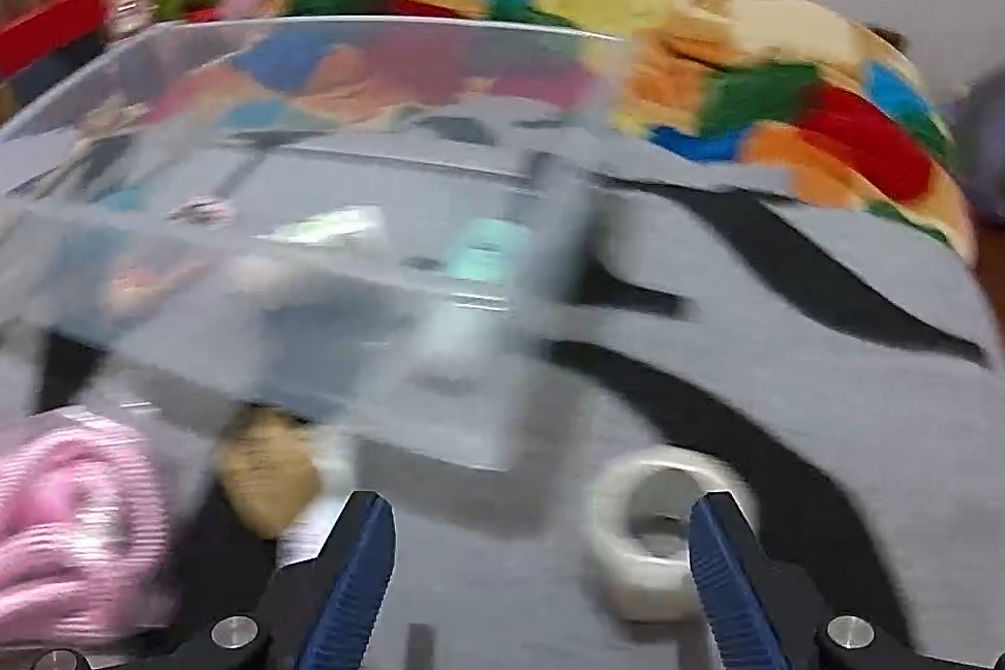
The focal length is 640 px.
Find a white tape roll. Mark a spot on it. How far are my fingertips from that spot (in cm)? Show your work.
Where the fingertips would meet: pixel (539, 526), depth ≈ 12.9 cm
White tape roll: pixel (643, 496), depth ≈ 15.3 cm
Ahead = object depth - fingertip depth = 15.3 - 12.9 = 2.4 cm
Right of the fingertips ≈ 2.6 cm
Down from the fingertips ≈ -0.1 cm
Total distance = √(ahead² + right² + down²) = √(2.4² + 2.6² + (-0.1)²) = 3.5 cm
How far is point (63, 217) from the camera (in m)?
0.15
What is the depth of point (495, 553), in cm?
16.1
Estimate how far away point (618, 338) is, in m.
0.21
